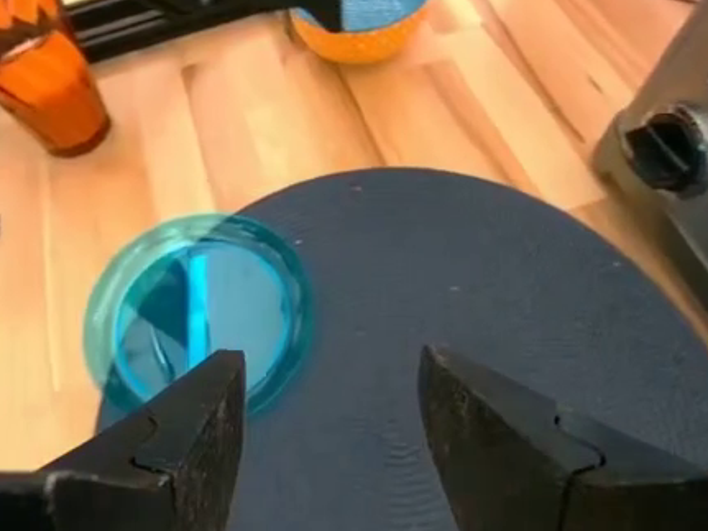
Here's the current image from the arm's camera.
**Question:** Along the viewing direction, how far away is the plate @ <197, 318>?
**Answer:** approximately 35.8 cm

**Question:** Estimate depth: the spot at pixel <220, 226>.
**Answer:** approximately 38.8 cm

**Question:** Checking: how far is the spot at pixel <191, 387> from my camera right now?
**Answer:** approximately 7.9 cm

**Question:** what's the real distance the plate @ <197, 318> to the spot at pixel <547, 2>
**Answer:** approximately 42.3 cm

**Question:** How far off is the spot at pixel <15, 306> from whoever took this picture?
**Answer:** approximately 36.8 cm

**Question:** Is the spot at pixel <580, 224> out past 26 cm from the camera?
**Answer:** yes

